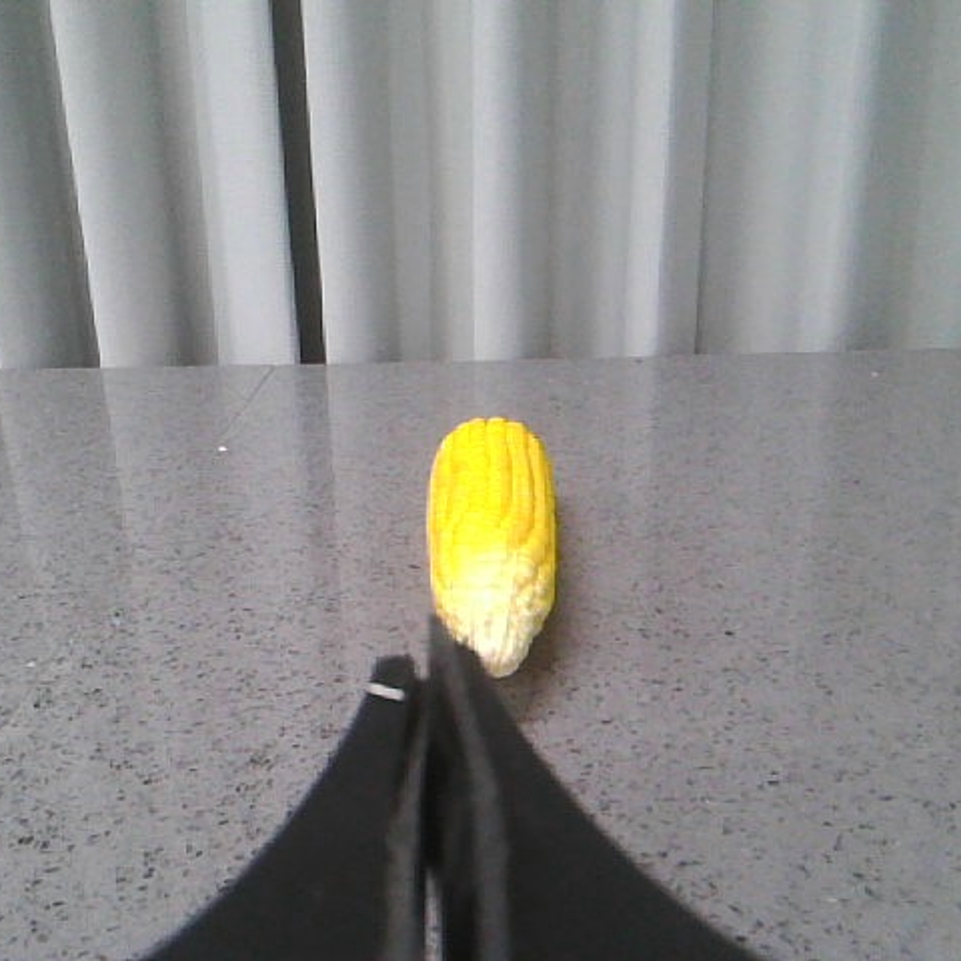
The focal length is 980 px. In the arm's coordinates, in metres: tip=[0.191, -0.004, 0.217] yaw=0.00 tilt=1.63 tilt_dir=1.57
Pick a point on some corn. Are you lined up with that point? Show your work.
Corn: pixel (495, 537)
Where the gripper would land if lowered straight down: below the image
Offset right in the image ≈ 0.018 m
Offset up in the image ≈ 0.205 m
Image right, in the arm's axes = (cos(yaw), sin(yaw)) = (cos(0.00), sin(0.00)) = (1.000, 0.000)
Image up, in the arm's axes = (-sin(yaw), cos(yaw)) = (0.000, 1.000)
Move = offset right × image right + offset up × image up = 0.018 × (1.000, 0.000) + 0.205 × (0.000, 1.000) = (0.018, 0.205) m
Goal = tip + move = (0.191, -0.004) + (0.018, 0.205) = (0.209, 0.201) m
Distance to move = √(0.018² + 0.205²) = 0.206 m
Lined up (within 0.02 m)? 0.206 ≥ 0.02, so no
